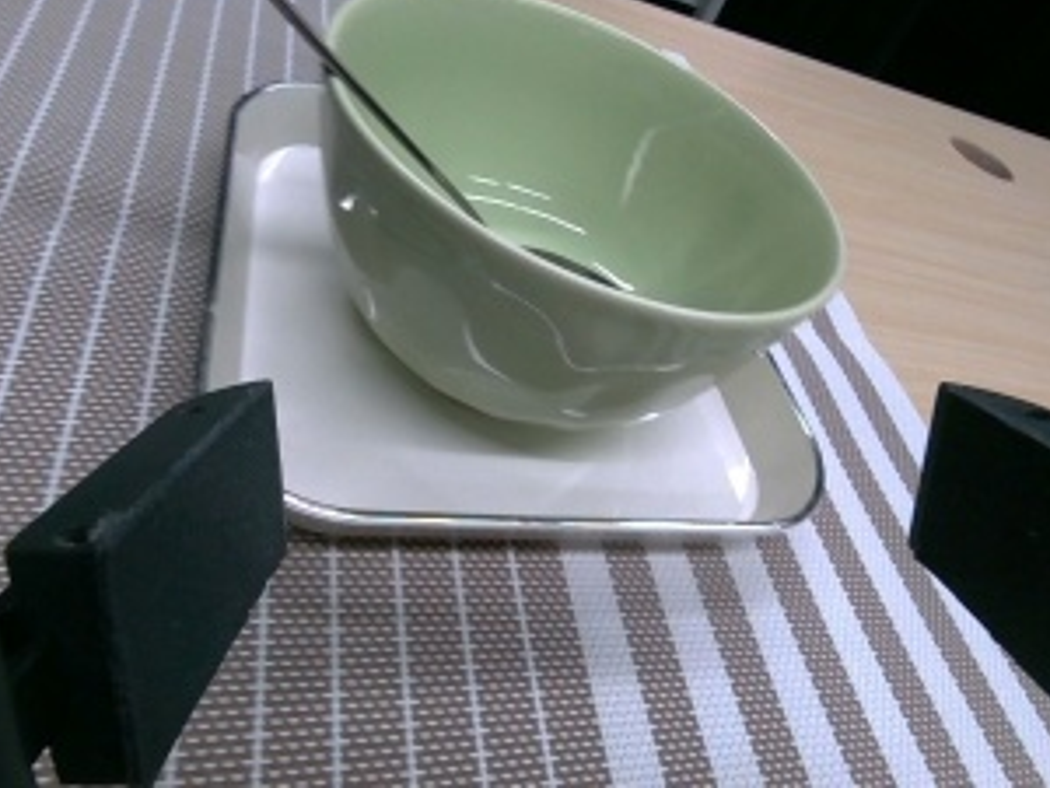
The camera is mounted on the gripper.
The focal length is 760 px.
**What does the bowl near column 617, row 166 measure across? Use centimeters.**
~9.3 cm.

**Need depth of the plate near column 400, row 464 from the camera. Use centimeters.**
~16.9 cm.

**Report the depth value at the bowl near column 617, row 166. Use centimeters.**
~22.4 cm.

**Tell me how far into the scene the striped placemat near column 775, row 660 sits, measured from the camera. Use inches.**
~6.8 in.

